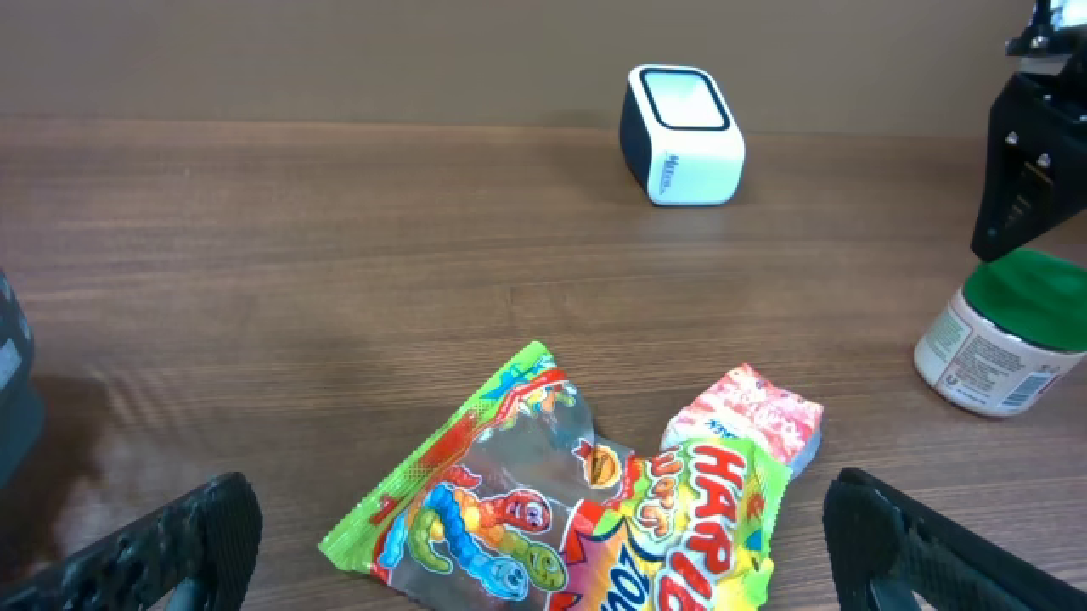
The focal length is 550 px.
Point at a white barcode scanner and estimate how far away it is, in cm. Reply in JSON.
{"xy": [681, 141], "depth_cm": 46.6}
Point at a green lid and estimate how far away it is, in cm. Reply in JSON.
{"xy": [1025, 289], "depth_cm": 29.6}
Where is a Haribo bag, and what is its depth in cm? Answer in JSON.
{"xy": [522, 518], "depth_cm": 20.2}
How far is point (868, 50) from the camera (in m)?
0.616
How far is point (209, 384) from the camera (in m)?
0.295
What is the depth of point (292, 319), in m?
0.339
